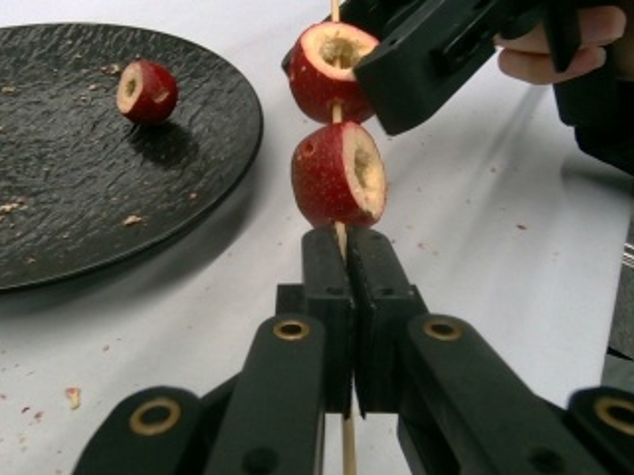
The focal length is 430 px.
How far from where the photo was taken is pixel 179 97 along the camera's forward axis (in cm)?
23.8

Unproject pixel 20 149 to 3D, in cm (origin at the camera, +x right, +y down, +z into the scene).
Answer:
(-14.2, -4.2, 19.9)

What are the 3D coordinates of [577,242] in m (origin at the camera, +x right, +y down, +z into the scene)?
(0.126, 0.002, 0.214)

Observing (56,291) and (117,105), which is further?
(117,105)

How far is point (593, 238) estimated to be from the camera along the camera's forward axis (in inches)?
8.56

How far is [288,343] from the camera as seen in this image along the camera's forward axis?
0.219 feet

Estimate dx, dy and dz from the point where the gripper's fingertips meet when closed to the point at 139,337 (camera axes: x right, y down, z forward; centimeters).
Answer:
(-6.8, 2.9, 3.8)

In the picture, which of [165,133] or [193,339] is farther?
[165,133]

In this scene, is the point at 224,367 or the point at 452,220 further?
the point at 452,220

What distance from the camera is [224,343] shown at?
155mm

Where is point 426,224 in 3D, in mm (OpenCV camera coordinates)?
(53, -6, 210)

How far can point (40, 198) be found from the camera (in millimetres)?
178

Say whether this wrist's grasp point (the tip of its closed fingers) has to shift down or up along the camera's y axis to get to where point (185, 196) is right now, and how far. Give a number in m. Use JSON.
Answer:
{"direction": "up", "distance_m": 0.025}

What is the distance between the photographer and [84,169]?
0.194 meters

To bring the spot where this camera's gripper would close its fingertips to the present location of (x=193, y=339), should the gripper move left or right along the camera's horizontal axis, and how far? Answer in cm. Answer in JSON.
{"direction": "left", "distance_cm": 4.9}

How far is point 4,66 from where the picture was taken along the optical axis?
23.6 centimetres

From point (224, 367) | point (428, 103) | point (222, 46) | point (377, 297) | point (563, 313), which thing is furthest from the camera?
point (222, 46)

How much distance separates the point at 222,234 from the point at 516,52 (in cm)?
15.2

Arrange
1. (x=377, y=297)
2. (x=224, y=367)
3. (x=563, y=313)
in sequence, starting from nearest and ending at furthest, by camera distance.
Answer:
(x=377, y=297)
(x=224, y=367)
(x=563, y=313)

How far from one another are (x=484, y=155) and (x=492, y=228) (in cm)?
6.2

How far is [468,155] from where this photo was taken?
0.254 metres

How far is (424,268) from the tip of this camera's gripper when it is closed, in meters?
0.088

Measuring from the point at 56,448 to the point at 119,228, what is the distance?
77 millimetres

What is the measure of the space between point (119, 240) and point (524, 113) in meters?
0.266

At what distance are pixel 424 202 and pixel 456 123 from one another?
85 mm

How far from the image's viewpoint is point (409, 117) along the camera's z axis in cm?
11.9
